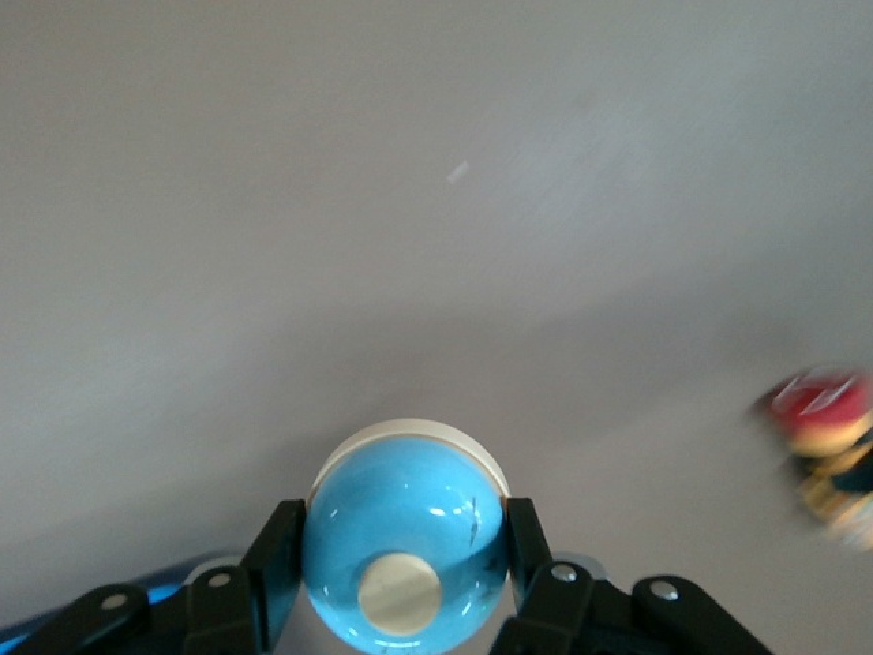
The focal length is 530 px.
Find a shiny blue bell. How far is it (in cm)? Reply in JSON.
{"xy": [404, 539], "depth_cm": 12.5}
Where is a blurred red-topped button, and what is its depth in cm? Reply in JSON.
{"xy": [824, 437], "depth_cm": 24.3}
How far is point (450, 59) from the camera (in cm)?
26.0
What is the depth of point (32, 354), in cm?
28.7
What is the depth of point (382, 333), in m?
0.28
